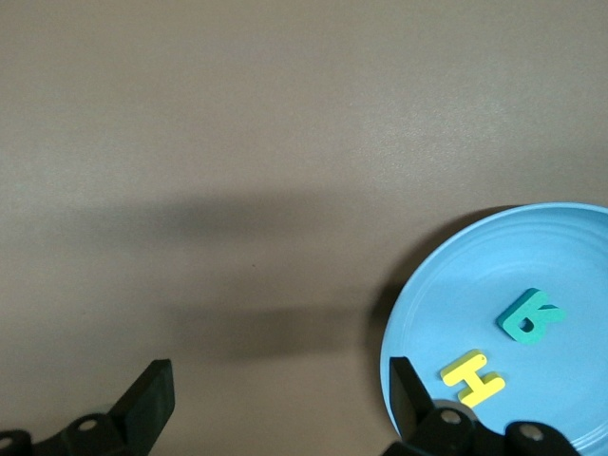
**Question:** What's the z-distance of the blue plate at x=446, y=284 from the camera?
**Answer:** Estimated at 23.4 cm.

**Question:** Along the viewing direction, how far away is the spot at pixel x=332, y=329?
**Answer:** I'd estimate 25.0 cm.

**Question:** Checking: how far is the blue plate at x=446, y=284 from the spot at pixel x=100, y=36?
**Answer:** About 27.1 cm.

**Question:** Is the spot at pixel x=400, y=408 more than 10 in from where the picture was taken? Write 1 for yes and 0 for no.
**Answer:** 0

